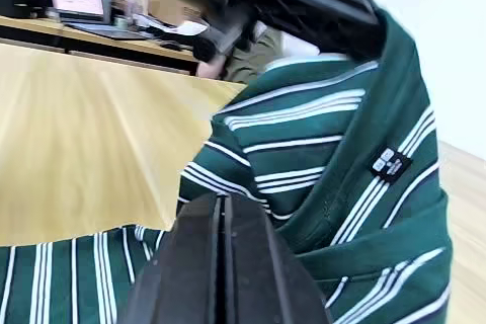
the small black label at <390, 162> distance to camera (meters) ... 0.143
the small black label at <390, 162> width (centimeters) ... 1.3
